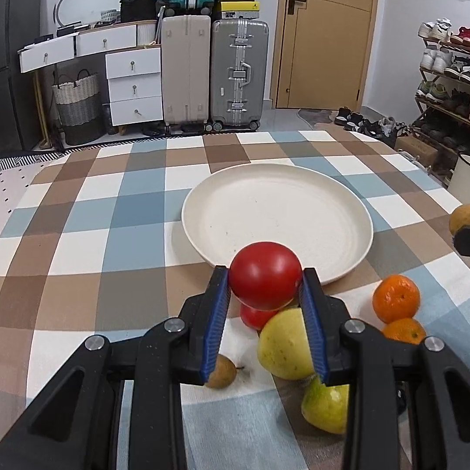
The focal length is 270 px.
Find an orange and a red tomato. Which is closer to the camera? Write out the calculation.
Orange: pixel (397, 296), depth ≈ 21.7 cm
Red tomato: pixel (266, 270), depth ≈ 11.3 cm
Comparison: 11.3 < 21.7
Closer: red tomato
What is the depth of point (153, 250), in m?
0.287
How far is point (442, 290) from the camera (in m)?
0.263
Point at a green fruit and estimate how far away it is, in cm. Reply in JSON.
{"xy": [324, 405], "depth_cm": 13.1}
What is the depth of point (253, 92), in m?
2.083
